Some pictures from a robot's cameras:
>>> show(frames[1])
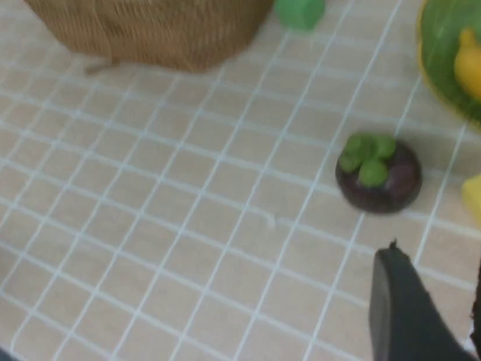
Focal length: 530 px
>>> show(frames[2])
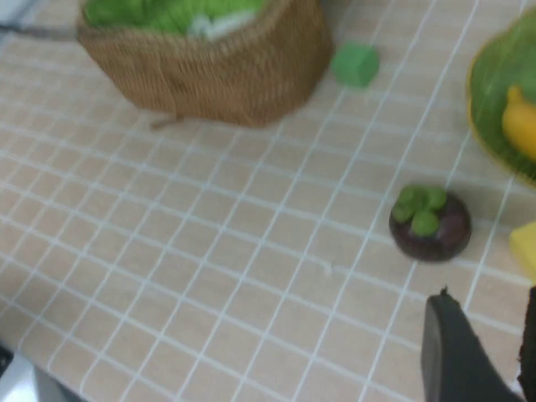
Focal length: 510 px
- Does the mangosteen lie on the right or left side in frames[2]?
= right
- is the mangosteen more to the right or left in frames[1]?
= right
